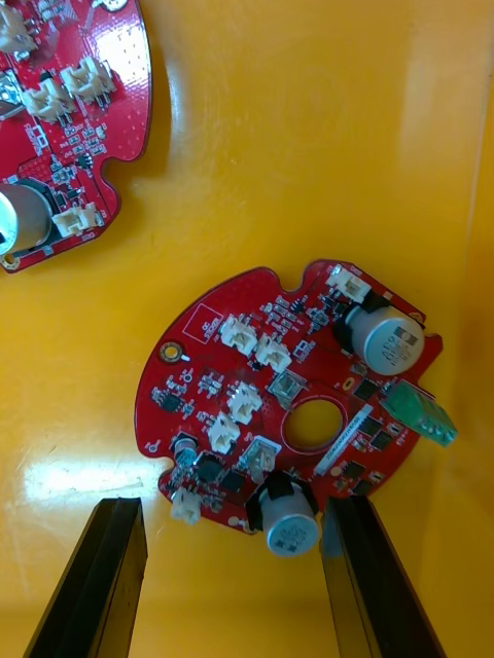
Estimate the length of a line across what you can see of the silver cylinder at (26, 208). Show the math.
Physical size ≈ 1.5 cm
Edge pixels: (26, 186), (26, 248)
Apparent size = 248 - 186 = 62 px
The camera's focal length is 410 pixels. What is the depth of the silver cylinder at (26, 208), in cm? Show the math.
Depth = focal length × physical size / apparent size = 410 × 1.5 / 62 = 9.9 cm
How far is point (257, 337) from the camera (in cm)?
10.9
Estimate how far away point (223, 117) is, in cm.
10.6
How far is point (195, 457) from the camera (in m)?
0.117
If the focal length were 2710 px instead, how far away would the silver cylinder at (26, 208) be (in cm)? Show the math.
Depth = focal length × physical size / apparent size = 2710 × 1.5 / 62 = 65.6 cm
